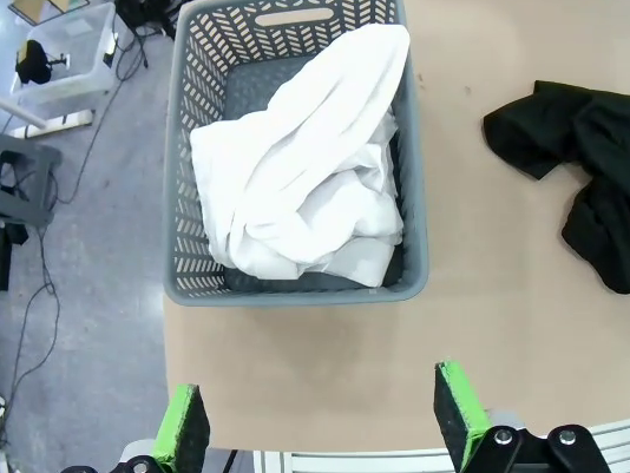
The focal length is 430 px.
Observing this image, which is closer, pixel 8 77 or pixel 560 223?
pixel 560 223

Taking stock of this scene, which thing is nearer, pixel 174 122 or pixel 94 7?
pixel 174 122

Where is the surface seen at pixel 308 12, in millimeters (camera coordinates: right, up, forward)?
(-8, 246, 423)

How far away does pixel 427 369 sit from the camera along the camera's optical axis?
17.14 inches

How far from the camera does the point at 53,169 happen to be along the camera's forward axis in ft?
5.167

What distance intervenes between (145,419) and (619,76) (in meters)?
1.648

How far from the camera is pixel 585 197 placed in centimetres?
40.8

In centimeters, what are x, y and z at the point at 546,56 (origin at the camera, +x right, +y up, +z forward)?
(29.3, 23.4, 45.4)

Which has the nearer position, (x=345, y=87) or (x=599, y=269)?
(x=345, y=87)

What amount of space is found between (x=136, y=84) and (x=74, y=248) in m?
0.698

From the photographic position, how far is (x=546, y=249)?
430mm

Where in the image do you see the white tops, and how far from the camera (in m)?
(304, 164), 0.356 m

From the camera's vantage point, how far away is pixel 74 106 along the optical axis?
159.9cm

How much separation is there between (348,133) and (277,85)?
0.184 m

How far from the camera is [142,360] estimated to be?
1.402m

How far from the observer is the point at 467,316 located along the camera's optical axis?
1.429 feet

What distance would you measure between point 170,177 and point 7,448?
2.032 meters

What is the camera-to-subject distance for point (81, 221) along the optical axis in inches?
59.60
